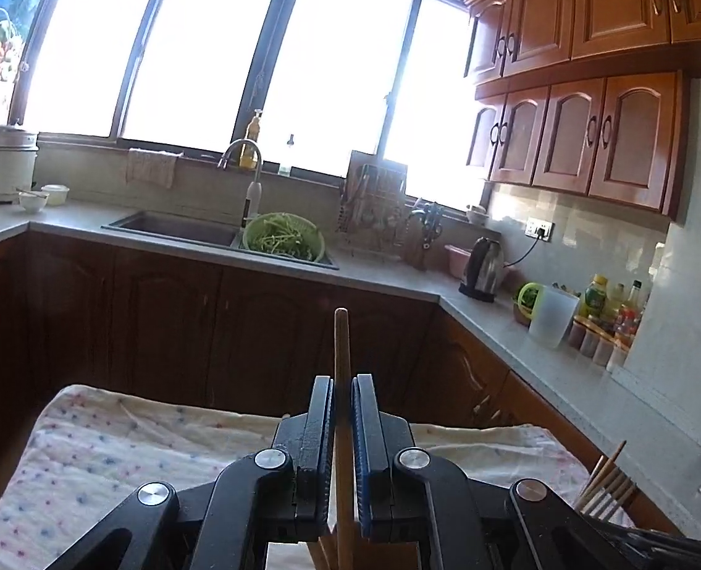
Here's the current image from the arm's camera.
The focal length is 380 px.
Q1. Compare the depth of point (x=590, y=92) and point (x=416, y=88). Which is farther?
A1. point (x=416, y=88)

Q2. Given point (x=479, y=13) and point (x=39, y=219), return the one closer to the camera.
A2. point (x=39, y=219)

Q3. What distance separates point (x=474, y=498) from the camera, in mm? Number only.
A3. 69

